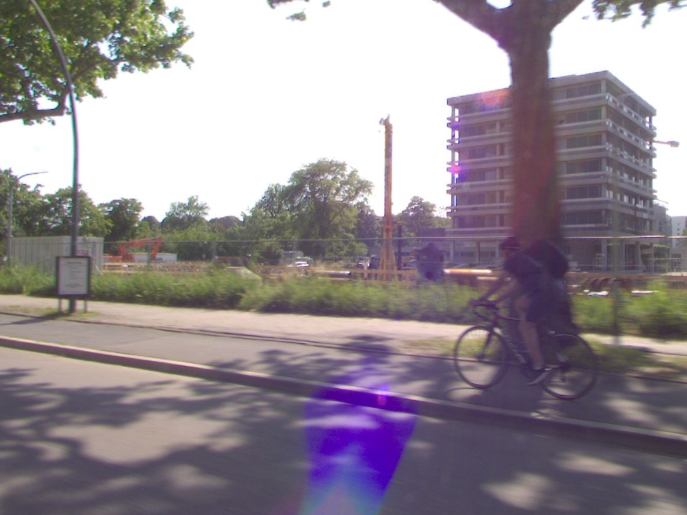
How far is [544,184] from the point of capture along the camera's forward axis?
322 inches

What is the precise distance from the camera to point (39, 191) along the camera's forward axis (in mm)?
82977

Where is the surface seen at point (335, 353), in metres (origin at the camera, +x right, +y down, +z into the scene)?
(-0.10, 1.40, 9.39)

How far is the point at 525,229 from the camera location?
8.28m

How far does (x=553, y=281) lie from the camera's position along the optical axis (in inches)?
242

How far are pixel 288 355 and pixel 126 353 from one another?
2.68m

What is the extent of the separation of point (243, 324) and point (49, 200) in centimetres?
7526

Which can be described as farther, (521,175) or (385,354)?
(385,354)

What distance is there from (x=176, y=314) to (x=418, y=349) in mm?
8287

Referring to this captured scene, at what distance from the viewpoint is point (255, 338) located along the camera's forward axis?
1095cm

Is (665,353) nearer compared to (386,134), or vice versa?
(665,353)

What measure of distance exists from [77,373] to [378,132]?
61.4m

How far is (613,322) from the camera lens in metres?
10.8

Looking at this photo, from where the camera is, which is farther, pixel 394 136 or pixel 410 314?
pixel 394 136

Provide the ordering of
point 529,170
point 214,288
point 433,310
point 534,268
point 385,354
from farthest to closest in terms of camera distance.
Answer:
1. point 214,288
2. point 433,310
3. point 385,354
4. point 529,170
5. point 534,268

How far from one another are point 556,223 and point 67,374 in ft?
22.9

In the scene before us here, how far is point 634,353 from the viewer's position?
27.0 feet

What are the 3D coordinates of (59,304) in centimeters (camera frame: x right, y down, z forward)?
(-806, 128, 1871)

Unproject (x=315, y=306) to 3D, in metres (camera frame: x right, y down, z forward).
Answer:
(-0.65, 1.16, 15.19)

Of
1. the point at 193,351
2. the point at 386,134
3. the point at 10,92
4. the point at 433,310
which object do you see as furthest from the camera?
the point at 386,134

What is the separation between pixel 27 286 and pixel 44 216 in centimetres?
6401

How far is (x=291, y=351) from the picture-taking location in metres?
9.74

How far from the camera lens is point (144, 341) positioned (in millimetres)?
11328
